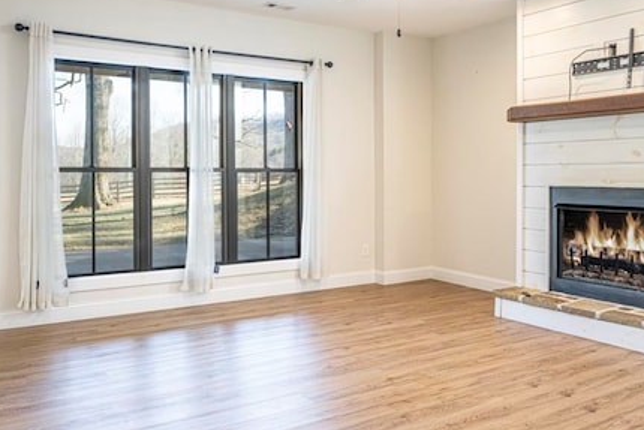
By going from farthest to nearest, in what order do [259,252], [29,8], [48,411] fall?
1. [259,252]
2. [29,8]
3. [48,411]

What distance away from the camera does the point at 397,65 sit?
641 centimetres

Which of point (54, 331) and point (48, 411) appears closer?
point (48, 411)

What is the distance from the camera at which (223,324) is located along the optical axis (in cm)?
473

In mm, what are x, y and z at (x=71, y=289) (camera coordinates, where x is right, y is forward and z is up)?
(-2101, 4784, -625)

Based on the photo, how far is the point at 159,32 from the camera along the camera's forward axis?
5.03 metres

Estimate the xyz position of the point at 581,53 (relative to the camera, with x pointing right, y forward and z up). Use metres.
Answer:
(2.06, 4.57, 1.28)

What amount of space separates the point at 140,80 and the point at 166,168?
838 mm

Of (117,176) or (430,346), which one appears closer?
(430,346)

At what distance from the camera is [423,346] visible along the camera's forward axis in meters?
4.18

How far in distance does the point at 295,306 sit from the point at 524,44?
10.2 ft

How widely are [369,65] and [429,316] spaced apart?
288 cm

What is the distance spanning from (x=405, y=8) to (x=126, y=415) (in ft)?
13.9

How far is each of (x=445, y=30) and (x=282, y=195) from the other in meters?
2.57

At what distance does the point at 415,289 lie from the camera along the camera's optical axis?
243 inches

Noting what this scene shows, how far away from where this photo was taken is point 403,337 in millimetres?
4391

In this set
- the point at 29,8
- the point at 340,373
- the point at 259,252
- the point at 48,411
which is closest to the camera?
the point at 48,411

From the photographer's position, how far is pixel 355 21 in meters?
5.86

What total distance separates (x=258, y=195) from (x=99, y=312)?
1.87m

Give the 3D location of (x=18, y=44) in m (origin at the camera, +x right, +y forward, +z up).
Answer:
(-2.43, 4.44, 1.37)

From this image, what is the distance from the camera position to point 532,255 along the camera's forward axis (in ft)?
16.7

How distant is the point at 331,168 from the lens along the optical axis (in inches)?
242
